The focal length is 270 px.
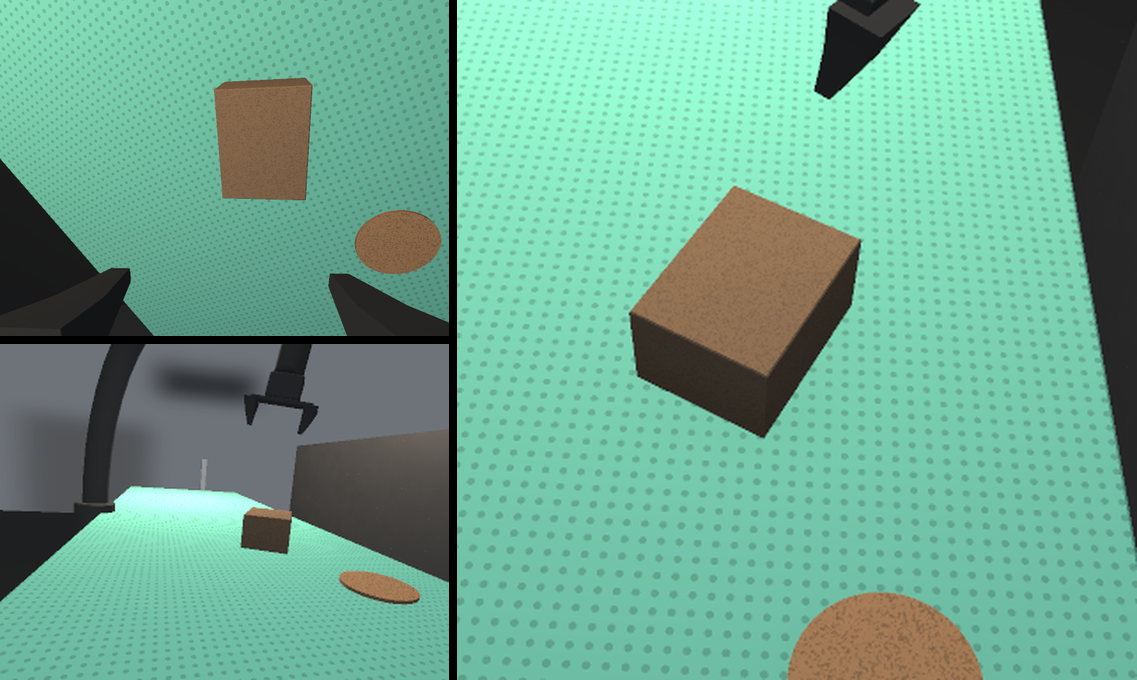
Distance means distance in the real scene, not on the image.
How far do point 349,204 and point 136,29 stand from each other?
0.922 feet

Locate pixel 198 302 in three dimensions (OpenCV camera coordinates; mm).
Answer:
(-38, 197, 399)

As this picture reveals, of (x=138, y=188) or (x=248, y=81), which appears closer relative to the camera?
(x=248, y=81)

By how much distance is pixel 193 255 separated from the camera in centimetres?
36.4

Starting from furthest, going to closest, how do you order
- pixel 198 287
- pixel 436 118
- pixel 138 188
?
1. pixel 198 287
2. pixel 138 188
3. pixel 436 118

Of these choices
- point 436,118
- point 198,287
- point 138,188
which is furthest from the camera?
point 198,287

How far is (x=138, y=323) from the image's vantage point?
1552 millimetres

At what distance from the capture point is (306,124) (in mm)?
216

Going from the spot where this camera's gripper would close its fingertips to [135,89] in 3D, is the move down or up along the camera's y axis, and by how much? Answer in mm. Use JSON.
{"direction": "up", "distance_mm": 124}

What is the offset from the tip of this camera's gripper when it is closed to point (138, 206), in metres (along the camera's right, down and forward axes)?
(-0.110, 0.006, 0.239)

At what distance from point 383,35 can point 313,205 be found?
6.86 inches

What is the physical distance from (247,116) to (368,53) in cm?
12.2

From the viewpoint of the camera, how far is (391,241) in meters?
0.30

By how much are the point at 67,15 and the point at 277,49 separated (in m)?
0.21

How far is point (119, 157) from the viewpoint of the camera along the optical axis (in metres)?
0.32

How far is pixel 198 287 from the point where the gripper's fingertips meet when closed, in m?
0.31

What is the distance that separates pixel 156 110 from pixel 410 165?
0.26 metres

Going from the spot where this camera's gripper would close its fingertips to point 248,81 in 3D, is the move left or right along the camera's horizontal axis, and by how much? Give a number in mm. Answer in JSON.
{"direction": "right", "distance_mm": 21}

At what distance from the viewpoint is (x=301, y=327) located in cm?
38.5

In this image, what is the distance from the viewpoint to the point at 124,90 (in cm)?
28.7

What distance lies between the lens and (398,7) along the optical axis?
0.22 meters

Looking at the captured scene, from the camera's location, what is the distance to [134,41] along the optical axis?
266 mm

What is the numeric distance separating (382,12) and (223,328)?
0.44 m

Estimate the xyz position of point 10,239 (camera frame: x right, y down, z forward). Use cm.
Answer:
(-127.0, 42.3, 162.8)

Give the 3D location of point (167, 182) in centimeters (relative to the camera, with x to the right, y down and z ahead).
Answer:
(-6.8, 1.7, 32.4)

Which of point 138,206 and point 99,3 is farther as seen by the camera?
point 138,206

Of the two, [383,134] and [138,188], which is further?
[138,188]
